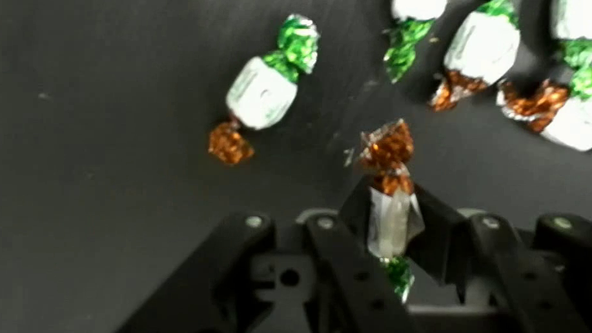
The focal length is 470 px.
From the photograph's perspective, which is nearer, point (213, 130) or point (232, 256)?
point (232, 256)

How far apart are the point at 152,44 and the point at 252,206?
7.6 cm

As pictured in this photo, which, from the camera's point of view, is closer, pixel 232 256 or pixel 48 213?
pixel 232 256

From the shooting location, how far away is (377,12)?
17.3 cm

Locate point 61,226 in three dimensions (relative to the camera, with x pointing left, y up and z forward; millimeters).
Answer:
(96, -24, 196)

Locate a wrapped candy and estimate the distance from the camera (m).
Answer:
(388, 153), 0.159 m

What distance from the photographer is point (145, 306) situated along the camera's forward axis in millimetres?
96

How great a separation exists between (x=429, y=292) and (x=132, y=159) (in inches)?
4.78

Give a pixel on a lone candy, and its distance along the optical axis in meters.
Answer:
(263, 93), 0.167 meters

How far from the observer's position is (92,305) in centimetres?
21.1

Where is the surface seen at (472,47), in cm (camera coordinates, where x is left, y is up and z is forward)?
(-6.3, 4.3, 16.8)

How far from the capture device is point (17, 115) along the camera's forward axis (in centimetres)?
17.7

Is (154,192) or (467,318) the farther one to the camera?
(154,192)

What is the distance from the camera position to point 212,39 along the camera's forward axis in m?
0.172

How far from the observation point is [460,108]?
0.190m

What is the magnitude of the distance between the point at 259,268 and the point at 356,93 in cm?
9.8

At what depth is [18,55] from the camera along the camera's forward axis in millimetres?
169

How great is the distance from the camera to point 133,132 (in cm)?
18.3

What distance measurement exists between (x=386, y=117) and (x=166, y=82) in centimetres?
8.7
